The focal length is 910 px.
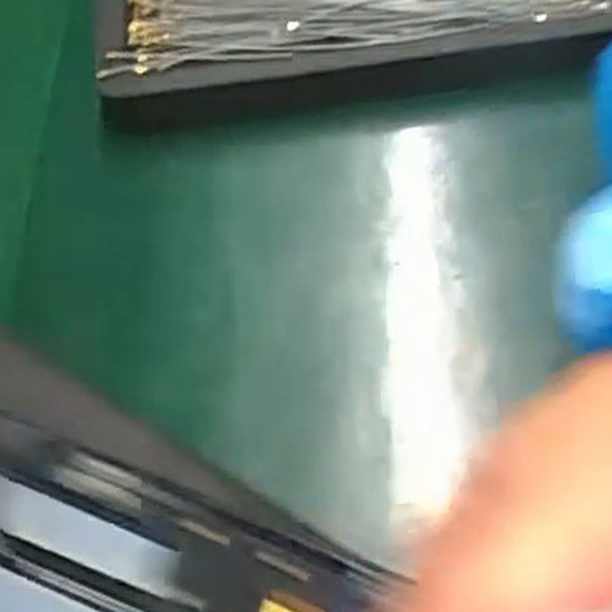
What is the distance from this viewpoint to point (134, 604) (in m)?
0.23

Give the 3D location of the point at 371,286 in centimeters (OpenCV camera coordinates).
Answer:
(2.3, -0.7, 32.0)

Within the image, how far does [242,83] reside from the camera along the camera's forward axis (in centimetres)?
34.1

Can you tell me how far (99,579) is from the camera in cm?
23.0

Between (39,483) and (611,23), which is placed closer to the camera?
(39,483)

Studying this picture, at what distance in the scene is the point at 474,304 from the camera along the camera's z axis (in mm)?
313

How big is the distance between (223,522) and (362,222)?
0.14 meters

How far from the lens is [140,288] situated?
33.0cm

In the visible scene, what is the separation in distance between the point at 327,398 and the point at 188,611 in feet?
0.33

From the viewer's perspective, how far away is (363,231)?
33.1cm

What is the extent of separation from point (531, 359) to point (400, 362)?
0.142 ft

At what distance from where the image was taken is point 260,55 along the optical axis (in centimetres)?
35.2

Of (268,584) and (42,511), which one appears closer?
(268,584)

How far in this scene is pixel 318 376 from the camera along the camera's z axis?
12.15 inches

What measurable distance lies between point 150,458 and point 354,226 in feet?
0.42

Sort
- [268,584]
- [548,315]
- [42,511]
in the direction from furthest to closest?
[548,315] → [42,511] → [268,584]

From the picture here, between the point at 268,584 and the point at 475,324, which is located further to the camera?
the point at 475,324

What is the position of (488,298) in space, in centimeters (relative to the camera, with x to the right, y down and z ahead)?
(6.3, -0.3, 31.3)

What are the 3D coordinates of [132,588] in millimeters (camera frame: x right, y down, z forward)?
(-40, 66, 226)

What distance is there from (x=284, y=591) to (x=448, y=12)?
23.2cm

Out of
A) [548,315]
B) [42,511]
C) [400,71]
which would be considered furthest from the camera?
[400,71]

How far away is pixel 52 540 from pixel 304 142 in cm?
17.7

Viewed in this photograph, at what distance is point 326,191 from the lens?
343mm
